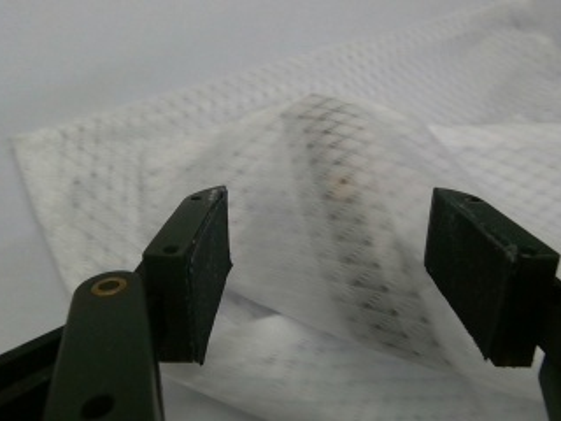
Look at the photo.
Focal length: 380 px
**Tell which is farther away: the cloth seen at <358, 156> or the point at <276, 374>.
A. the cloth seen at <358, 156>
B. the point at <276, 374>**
A

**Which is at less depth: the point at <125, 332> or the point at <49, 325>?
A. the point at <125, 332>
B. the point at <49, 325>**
A

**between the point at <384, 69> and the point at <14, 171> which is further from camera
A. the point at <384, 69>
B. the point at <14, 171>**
A

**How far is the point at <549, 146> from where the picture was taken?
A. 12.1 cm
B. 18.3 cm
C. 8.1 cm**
B

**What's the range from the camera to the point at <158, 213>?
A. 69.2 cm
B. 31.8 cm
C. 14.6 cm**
C

